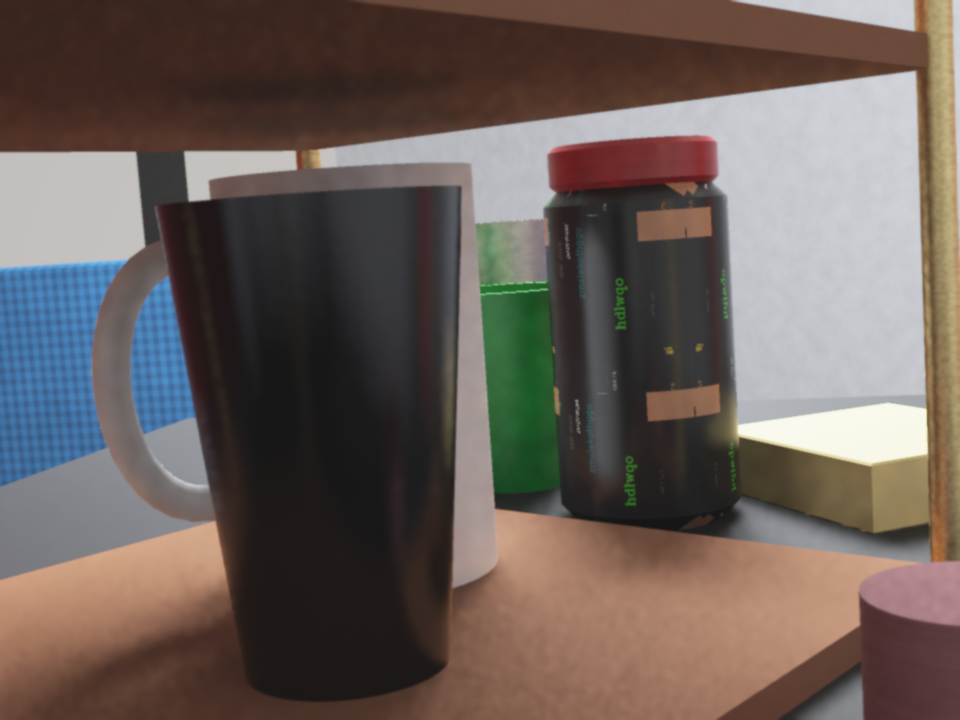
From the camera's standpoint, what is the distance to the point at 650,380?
0.410m

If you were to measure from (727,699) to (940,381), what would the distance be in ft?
0.378

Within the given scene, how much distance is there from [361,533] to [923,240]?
0.536 feet

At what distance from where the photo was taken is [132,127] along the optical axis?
33.0 centimetres

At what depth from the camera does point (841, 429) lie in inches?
18.05

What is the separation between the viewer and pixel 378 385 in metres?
0.257

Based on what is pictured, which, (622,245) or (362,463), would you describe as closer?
(362,463)

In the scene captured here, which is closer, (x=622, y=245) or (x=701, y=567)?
(x=701, y=567)

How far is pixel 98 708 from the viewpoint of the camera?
0.272 metres

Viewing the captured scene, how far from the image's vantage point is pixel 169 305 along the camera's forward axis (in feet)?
5.784

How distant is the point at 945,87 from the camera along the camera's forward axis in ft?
1.032

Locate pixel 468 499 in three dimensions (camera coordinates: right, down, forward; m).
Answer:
(-0.003, 0.038, 0.347)

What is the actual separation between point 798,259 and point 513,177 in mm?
1350

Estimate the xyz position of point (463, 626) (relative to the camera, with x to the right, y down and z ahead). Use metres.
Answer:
(-0.004, 0.065, 0.311)

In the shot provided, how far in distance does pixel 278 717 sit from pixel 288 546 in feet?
0.114

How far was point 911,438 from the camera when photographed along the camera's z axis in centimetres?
43.3

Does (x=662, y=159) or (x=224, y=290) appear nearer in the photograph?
(x=224, y=290)

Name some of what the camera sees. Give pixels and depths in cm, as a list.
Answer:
- box (842, 466): 41.0 cm
